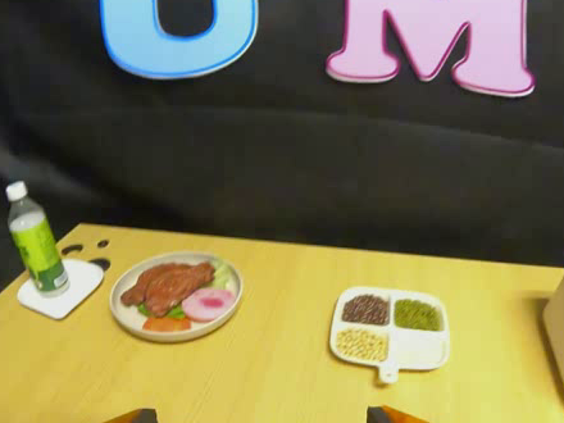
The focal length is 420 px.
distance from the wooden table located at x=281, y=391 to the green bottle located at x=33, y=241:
447 mm
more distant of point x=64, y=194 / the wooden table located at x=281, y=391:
point x=64, y=194
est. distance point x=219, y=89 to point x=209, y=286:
390 mm
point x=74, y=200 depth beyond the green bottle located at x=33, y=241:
300 mm
